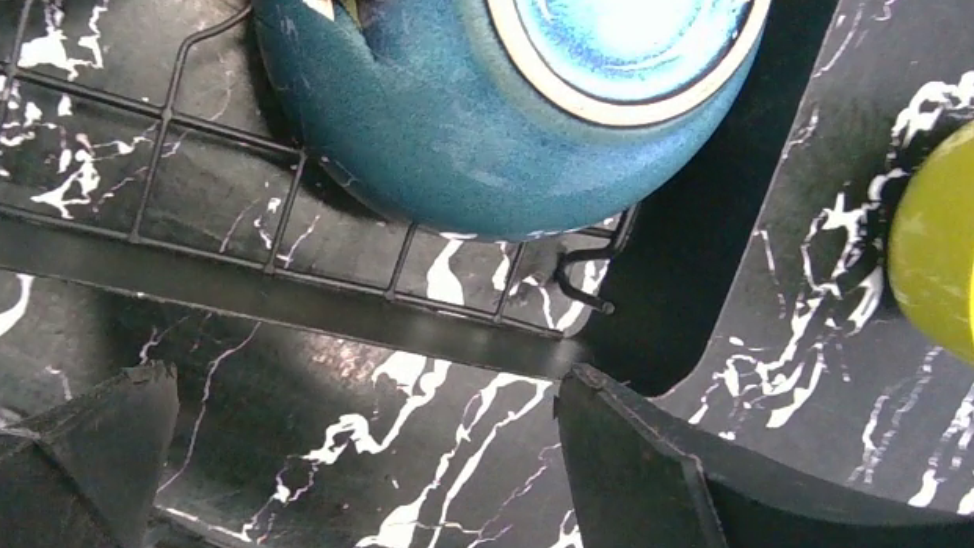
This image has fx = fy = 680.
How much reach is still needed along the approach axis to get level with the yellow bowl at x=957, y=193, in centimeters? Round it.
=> 9 cm
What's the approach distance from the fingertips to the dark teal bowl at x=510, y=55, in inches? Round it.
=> 1 in
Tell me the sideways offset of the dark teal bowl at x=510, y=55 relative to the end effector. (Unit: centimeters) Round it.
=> 3 cm to the right
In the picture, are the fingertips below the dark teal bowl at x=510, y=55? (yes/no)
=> yes
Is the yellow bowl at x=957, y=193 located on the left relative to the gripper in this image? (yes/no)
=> no
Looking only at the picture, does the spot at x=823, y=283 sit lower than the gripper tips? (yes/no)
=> no
